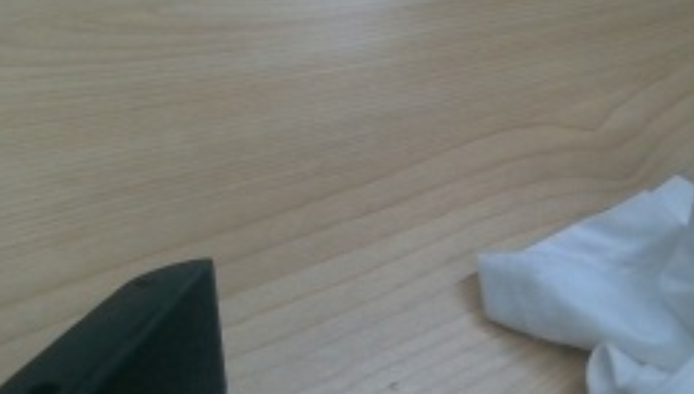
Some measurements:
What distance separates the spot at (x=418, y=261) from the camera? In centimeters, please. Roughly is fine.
approximately 20 cm
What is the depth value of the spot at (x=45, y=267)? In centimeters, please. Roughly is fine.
approximately 19 cm
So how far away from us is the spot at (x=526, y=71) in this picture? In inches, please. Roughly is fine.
approximately 10 in
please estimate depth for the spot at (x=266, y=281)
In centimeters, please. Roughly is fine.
approximately 19 cm
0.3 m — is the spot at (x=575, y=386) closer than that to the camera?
yes
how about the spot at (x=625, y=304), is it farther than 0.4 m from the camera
no
